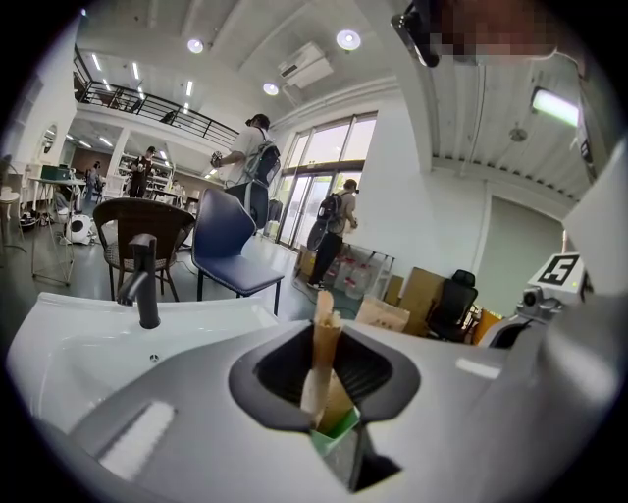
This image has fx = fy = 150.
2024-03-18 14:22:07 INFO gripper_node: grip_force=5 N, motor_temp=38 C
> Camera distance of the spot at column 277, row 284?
In this image, the depth of the spot at column 277, row 284 is roughly 0.883 metres.
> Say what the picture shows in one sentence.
A fisheye view shows a gripper holding a slim tan item near a white sink, with chairs and several people in a spacious room behind it.
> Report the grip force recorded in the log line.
The recorded grip force is 5 N.
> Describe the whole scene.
A gripper holds a thin tan item, which looks like a paper-wrapped packet, beside a white sink with a dark faucet. Behind the sink are a brown woven chair and a blue chair, and people with backpacks stand near tall glass doors. The room is large and bright, with white walls, ceiling lights and a railed upper level.
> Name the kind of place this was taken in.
It is a large indoor room with white walls, like a workshop or lab.
